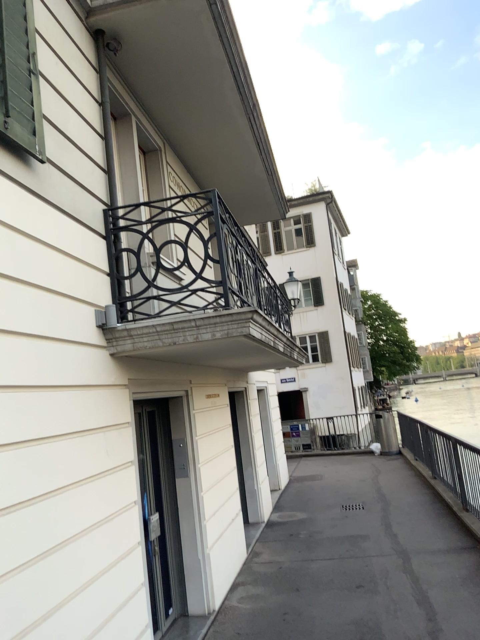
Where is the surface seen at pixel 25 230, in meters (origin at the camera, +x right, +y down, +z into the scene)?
(-1.15, -0.47, 2.85)

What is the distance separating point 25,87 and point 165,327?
1631 millimetres

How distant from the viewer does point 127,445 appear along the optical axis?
12.3ft

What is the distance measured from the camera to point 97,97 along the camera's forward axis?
4.14m

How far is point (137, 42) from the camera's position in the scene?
4.51 metres

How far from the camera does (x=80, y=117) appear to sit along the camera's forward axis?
12.3 ft

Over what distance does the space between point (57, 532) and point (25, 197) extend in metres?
1.77

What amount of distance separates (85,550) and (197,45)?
396cm

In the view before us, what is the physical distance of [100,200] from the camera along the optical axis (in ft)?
13.0

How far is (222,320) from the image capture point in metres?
3.52

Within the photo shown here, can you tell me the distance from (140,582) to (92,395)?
4.64ft

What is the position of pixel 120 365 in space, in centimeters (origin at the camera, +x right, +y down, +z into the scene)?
(-89, 34, 391)

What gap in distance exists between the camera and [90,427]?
3246mm

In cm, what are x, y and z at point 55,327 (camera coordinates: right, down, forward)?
(-105, 5, 302)

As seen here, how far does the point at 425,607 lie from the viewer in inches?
186

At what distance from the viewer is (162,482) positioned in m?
4.95
